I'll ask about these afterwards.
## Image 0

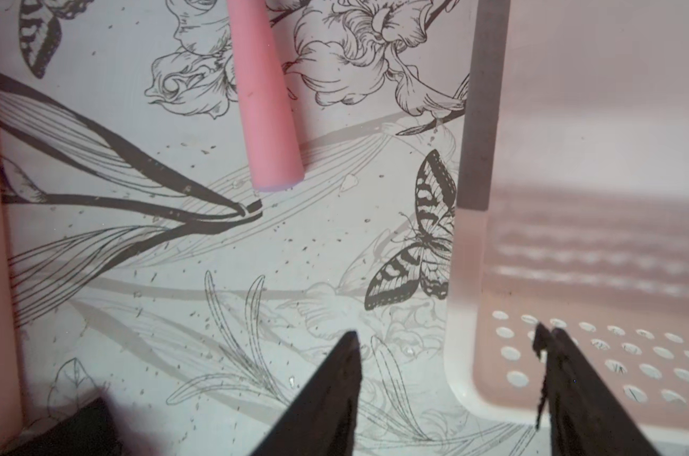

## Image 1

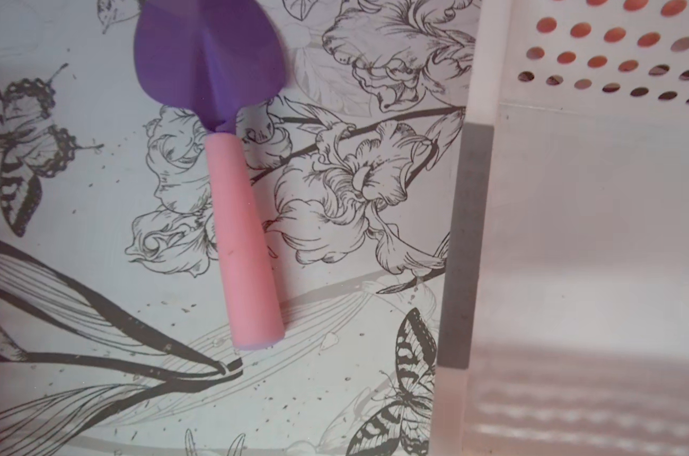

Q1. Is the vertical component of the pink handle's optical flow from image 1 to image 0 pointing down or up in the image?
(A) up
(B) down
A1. (A)

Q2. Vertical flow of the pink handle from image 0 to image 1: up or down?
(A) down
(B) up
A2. (A)

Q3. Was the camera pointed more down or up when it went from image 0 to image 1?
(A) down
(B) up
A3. (B)

